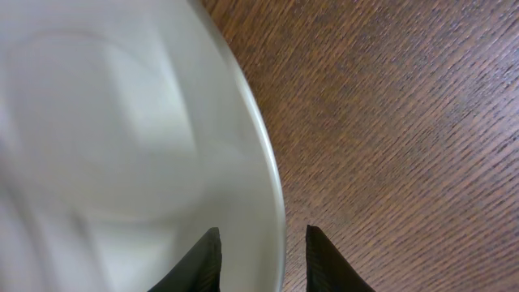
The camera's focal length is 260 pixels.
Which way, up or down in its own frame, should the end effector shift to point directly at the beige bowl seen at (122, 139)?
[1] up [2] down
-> [1] up
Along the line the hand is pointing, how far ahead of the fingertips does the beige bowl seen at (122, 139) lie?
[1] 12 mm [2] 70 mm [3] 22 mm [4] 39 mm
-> [4] 39 mm
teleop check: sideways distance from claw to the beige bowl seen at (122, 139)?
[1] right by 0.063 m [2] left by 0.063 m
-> [2] left by 0.063 m
